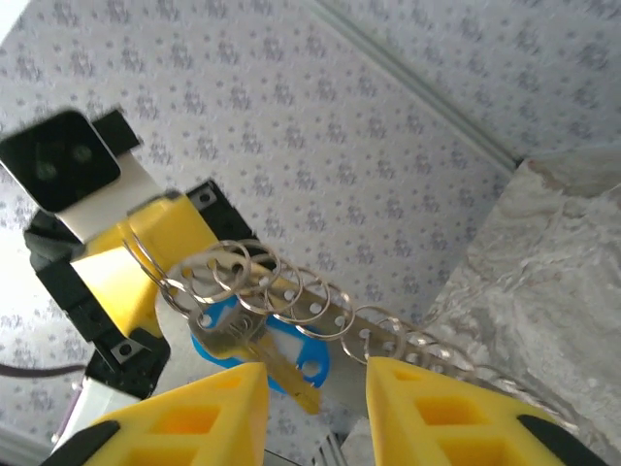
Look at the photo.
Q1. what depth is the metal key at (x=243, y=337) at
A) 27.2 cm
B) 12.9 cm
A1. B)

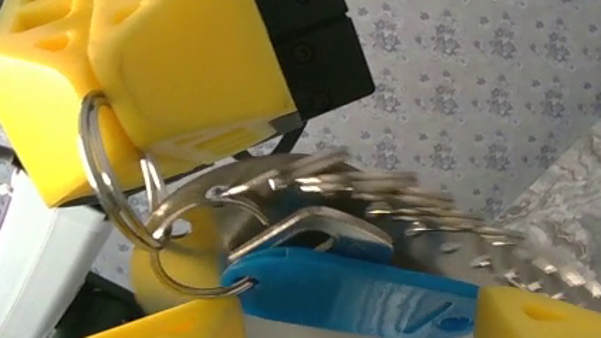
Q2. what depth is the blue plastic tag at (x=310, y=289) at
A) 3.8 cm
B) 9.3 cm
C) 6.0 cm
A2. B)

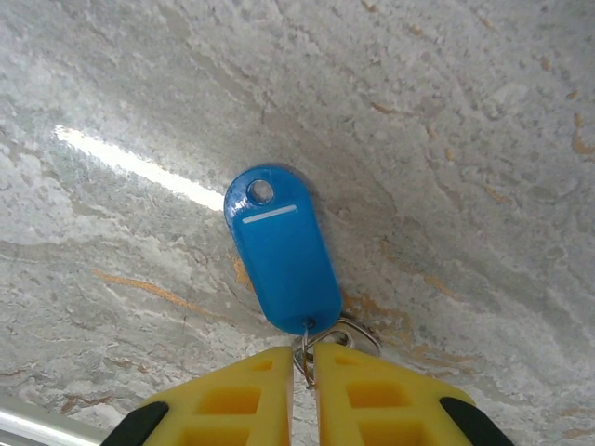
Q3. what depth is the blue plastic tag at (x=273, y=227) at
A) 8.7 cm
B) 14.7 cm
C) 24.8 cm
A3. A)

